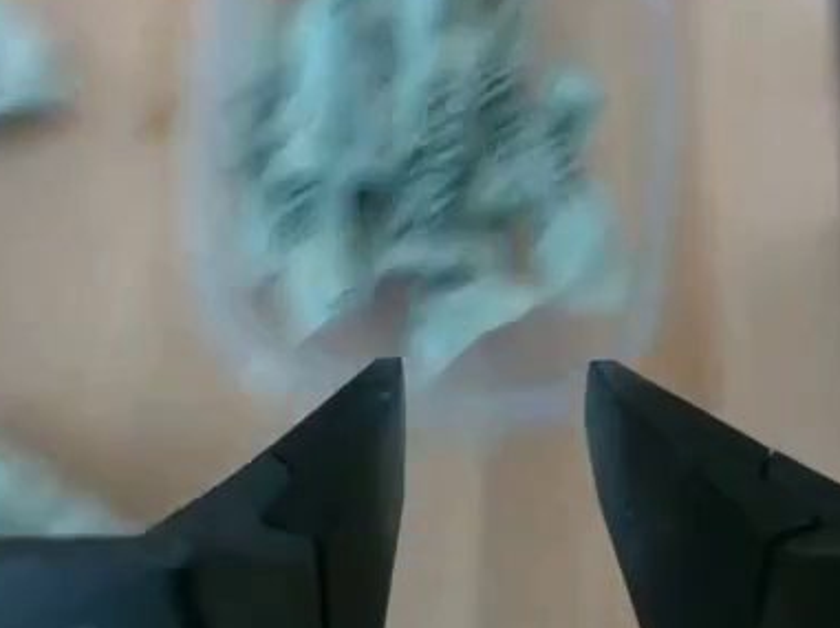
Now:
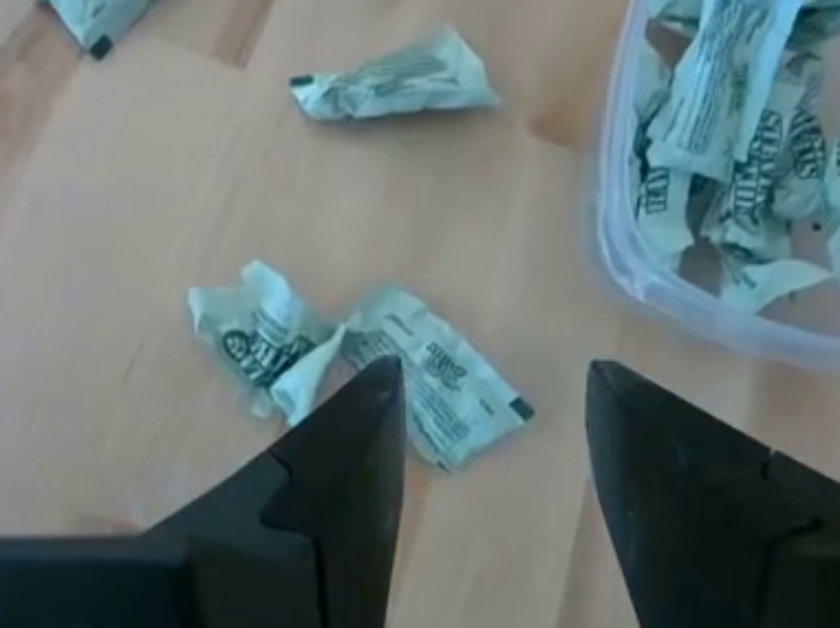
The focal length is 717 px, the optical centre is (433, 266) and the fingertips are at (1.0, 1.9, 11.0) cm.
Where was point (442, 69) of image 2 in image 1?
out of view
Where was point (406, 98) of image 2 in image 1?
out of view
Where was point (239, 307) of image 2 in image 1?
out of view
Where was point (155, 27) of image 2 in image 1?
out of view
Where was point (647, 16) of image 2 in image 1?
out of view
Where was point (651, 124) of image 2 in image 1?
[268, 122]
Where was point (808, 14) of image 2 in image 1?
out of view
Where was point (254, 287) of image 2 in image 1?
out of view
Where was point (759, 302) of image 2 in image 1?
[452, 352]
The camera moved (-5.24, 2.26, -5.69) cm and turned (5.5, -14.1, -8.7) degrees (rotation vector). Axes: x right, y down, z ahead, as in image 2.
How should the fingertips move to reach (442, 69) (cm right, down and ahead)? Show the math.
In image 1: out of view, so can't triangulate
Estimated depth ≈ 21.8 cm
Right of the camera = (x - centre x) * depth / focal length = (442 - 433) * 21.8 / 717 = 0.3 cm
Down from the camera = (y - centre y) * depth / focal length = (69 - 266) * 21.8 / 717 = -6.0 cm
From the fingertips = (right, down, depth) - fingertips = (0.3, -6.0, 21.8) - (1.0, 1.9, 11.0) = (-0.7, -7.9, 10.8) cm
Between the fingers? no
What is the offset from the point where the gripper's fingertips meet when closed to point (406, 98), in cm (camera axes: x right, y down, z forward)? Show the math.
In image 1: out of view, so can't triangulate
Estimated depth ≈ 20.7 cm
Right of the camera = (x - centre x) * depth / focal length = (406 - 433) * 20.7 / 717 = -0.8 cm
Down from the camera = (y - centre y) * depth / focal length = (98 - 266) * 20.7 / 717 = -4.9 cm
From the fingertips = (right, down, depth) - fingertips = (-0.8, -4.9, 20.7) - (1.0, 1.9, 11.0) = (-1.8, -6.8, 9.7) cm
Between the fingers? no
